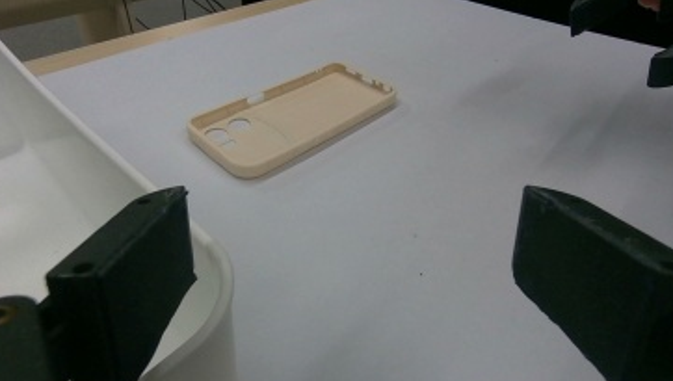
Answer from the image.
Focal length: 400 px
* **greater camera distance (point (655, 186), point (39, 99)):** point (655, 186)
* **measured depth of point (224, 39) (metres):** 0.45
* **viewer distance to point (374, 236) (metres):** 0.24
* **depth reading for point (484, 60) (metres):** 0.45
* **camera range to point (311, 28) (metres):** 0.49
